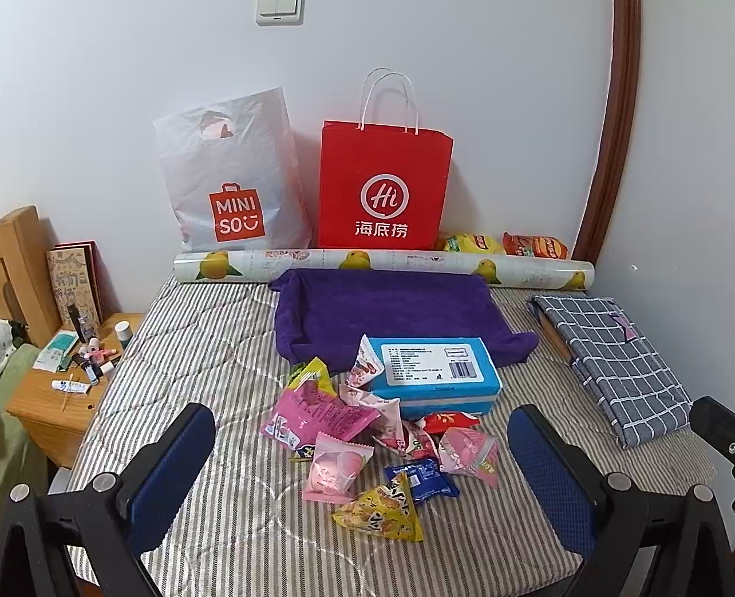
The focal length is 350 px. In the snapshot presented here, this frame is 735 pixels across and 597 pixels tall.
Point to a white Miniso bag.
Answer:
(231, 183)

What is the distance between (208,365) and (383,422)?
25.5 centimetres

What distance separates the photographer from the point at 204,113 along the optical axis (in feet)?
1.48

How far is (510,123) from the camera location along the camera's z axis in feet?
2.18

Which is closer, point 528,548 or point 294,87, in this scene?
point 528,548

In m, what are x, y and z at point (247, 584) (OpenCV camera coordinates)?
(-0.104, 0.248, 0.216)

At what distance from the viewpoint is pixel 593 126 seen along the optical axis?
2.202ft

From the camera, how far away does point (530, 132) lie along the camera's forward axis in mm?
678

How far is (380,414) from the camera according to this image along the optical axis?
0.32 metres

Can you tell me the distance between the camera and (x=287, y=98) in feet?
1.94

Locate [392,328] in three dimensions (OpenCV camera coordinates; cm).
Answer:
(3.8, 4.6, 54.0)

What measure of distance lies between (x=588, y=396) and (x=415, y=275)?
0.37 m

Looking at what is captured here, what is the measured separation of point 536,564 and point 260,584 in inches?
10.31

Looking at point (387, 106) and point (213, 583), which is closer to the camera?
point (213, 583)

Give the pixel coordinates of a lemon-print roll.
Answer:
(380, 265)

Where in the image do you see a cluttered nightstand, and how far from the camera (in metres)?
[76, 377], 0.552 metres

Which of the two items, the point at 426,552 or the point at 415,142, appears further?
the point at 415,142

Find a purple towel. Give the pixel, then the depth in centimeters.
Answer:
[384, 315], 56.8 centimeters

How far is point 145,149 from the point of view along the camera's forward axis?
590mm

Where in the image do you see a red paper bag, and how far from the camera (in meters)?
[382, 183], 0.590 meters

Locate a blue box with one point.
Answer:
(434,375)

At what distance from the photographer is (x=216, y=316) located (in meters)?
0.53

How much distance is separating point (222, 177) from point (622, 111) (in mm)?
916
